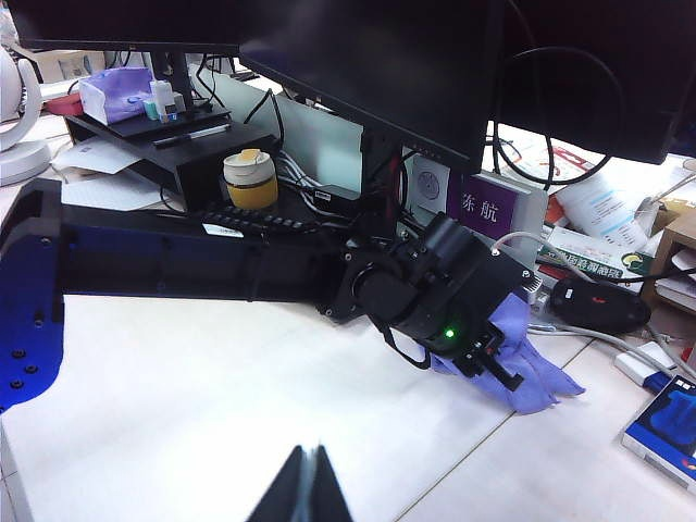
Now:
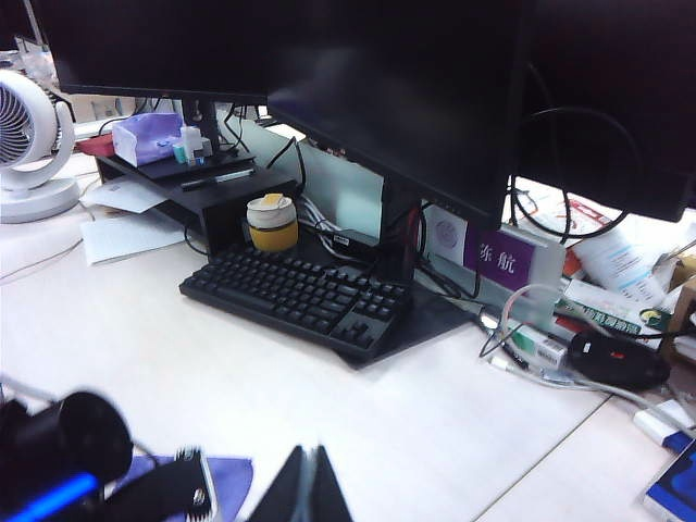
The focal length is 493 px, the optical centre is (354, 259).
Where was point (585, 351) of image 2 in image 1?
[567, 297]
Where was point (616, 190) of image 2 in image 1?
[599, 134]
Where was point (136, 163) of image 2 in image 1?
[106, 122]
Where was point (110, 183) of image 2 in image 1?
[81, 144]
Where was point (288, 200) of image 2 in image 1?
[266, 155]
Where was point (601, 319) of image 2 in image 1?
[584, 264]
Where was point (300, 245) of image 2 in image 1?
[281, 202]
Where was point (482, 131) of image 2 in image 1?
[460, 68]
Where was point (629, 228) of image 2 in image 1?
[611, 174]
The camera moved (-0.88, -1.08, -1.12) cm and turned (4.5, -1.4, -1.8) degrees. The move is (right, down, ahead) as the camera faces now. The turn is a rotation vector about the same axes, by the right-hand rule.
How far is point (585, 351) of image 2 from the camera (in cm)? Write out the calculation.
Match in image 1: (567, 297)
Lens distortion: small
Corrected for the turn = (567, 297) rotated by (-4.5, 1.4, 1.8) degrees = (582, 344)
Shift in y = 344 - 351 = -7 px, too small to triangulate
Depth ~ 62.5 cm
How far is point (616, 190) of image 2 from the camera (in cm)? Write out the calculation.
Match in image 1: (599, 134)
Lens distortion: small
Corrected for the turn = (599, 134) rotated by (-4.5, 1.4, 1.8) degrees = (613, 181)
Shift in y = 181 - 190 = -9 px, too small to triangulate
Depth ~ 63.9 cm
